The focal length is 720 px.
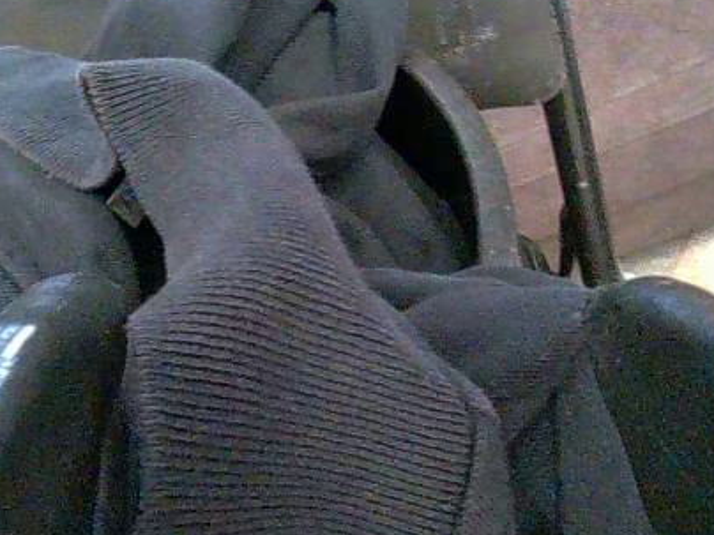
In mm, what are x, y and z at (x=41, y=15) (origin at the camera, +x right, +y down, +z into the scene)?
(-168, -135, 364)

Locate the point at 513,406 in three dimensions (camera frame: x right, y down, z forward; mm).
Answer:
(24, 22, 114)

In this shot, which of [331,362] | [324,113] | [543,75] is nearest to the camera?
[331,362]

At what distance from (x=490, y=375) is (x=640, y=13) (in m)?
0.562

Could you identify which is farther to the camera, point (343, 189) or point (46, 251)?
point (343, 189)

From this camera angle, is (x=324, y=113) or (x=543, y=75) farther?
(x=543, y=75)

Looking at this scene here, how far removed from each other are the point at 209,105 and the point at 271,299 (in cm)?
5.8

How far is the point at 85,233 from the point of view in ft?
0.521

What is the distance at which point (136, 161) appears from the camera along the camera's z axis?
0.133 metres

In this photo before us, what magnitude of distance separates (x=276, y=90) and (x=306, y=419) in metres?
0.185

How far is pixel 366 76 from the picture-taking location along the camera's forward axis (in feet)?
0.834

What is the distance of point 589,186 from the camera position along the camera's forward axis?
0.361 meters

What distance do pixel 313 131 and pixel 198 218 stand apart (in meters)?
0.117

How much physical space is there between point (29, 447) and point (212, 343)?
0.033m

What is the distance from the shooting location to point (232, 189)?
0.122 m

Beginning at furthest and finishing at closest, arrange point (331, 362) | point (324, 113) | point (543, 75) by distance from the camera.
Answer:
point (543, 75)
point (324, 113)
point (331, 362)

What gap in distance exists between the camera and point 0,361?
66 mm

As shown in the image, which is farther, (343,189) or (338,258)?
(343,189)

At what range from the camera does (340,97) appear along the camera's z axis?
239mm

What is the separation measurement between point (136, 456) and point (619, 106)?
0.583 m

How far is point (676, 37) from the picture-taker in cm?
58.6

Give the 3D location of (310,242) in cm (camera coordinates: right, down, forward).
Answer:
(-0.7, -0.4, 10.8)

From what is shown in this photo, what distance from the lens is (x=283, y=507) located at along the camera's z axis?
0.291ft
